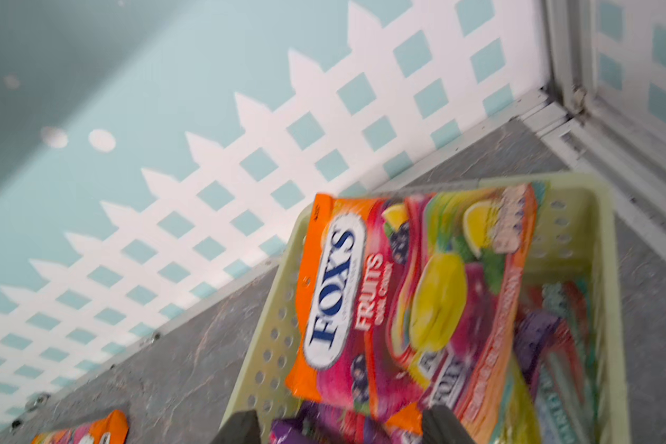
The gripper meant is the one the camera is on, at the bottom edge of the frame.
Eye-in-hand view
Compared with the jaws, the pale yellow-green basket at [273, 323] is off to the left.
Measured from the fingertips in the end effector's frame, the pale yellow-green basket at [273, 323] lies 0.052 m left, 0.088 m down and 0.151 m forward.
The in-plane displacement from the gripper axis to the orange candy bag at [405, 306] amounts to 0.038 m right and 0.039 m down.
